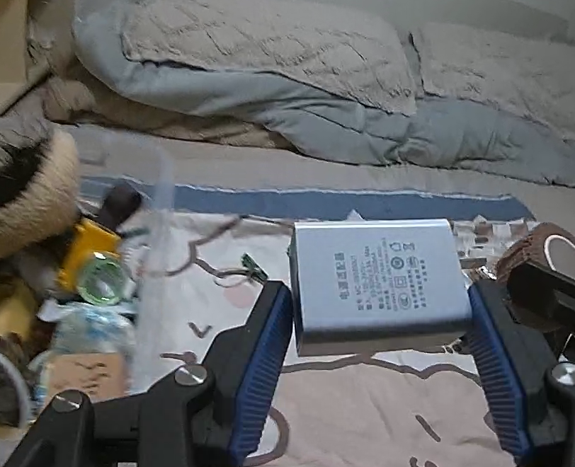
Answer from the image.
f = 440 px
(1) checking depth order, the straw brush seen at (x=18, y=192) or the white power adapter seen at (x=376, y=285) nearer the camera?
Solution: The white power adapter
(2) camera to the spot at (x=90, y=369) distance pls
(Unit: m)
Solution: 0.30 m
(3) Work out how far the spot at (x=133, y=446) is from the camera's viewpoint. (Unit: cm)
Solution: 8 cm
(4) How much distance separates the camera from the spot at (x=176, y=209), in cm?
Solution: 66 cm
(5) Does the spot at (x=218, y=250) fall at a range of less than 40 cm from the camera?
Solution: No
